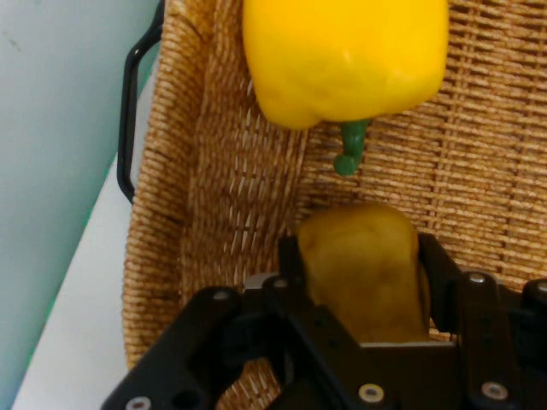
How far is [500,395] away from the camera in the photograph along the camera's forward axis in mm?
93

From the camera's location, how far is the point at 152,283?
0.190 m

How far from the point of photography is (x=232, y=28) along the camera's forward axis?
0.203 m

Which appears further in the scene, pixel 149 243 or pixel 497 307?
pixel 149 243

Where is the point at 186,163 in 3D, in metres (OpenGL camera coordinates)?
(-0.034, 0.016, -0.201)

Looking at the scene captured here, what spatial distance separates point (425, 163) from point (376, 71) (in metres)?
0.071

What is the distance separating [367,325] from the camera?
0.170m

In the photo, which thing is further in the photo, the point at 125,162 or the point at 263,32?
the point at 125,162

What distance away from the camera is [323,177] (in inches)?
8.87

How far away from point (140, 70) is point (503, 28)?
0.597 ft

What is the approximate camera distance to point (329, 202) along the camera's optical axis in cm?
22.5

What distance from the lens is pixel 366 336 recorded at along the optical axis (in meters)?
0.169

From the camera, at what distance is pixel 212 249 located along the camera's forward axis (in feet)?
0.722

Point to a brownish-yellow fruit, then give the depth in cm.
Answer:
(363, 269), 17.6 cm

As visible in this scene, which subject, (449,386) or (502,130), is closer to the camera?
(449,386)

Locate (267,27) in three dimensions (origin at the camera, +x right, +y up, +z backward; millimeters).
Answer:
(-2, 56, -163)

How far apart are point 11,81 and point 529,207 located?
1.176 ft

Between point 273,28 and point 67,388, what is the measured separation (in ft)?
0.769
